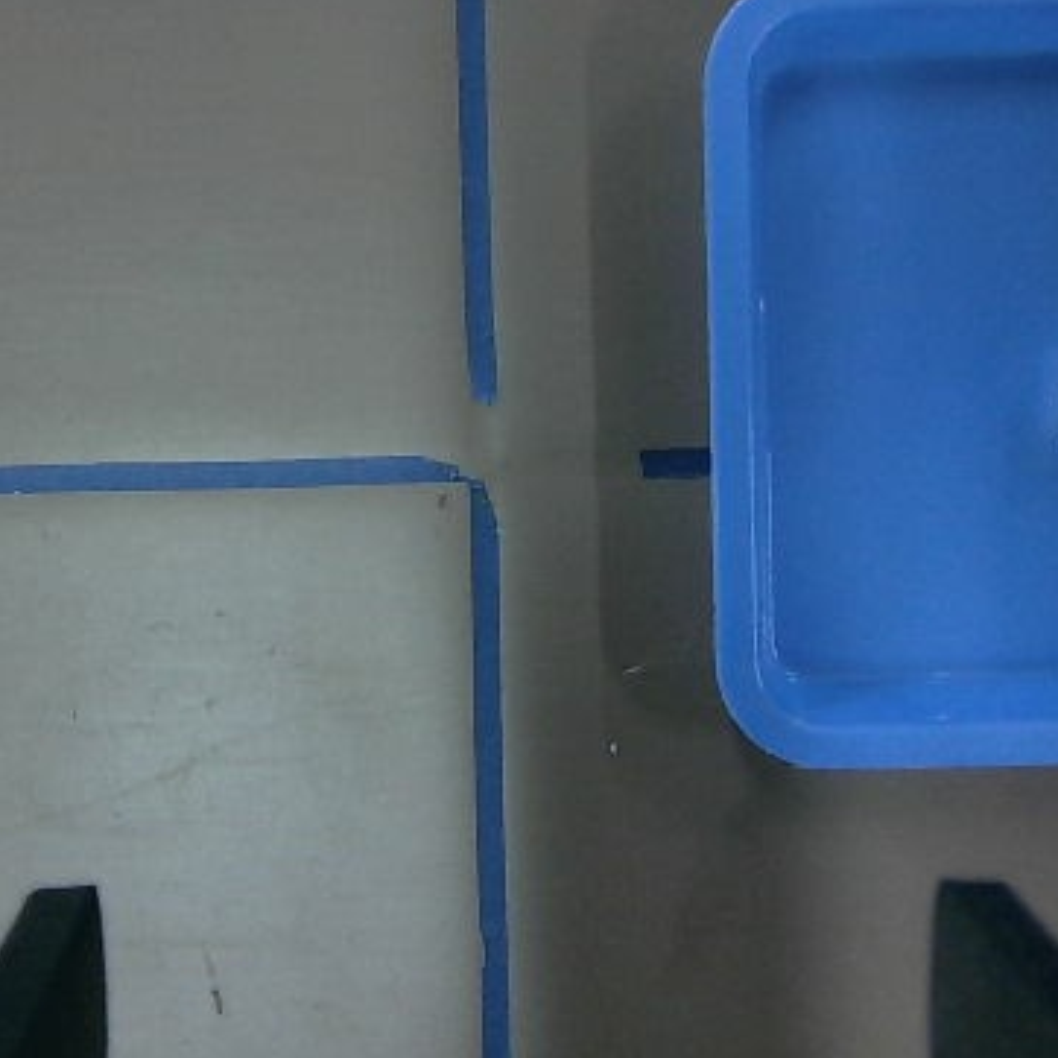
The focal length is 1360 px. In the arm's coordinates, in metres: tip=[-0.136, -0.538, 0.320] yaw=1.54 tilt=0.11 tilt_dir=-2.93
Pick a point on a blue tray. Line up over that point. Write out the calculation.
Blue tray: pixel (986, 165)
Spot straight below the gripper: (487, 564)
Offset right in the image ≈ 0.177 m
Offset up in the image ≈ 0.137 m
Image right, in the arm's axes = (cos(yaw), sin(yaw)) = (cos(1.54), sin(1.54)) = (0.031, 1.000)
Image up, in the arm's axes = (-sin(yaw), cos(yaw)) = (-1.000, 0.031)
Move = offset right · image right + offset up · image up = 0.177 · (0.031, 1.000) + 0.137 · (-1.000, 0.031) = (-0.132, 0.181) m
Target = tip + move = (-0.136, -0.538) + (-0.132, 0.181) = (-0.268, -0.357) m
Length of the move = √((-0.132)² + 0.181²) = 0.224 m
Lined up before moving (within 0.02 m)? 0.224 ≥ 0.02, so no
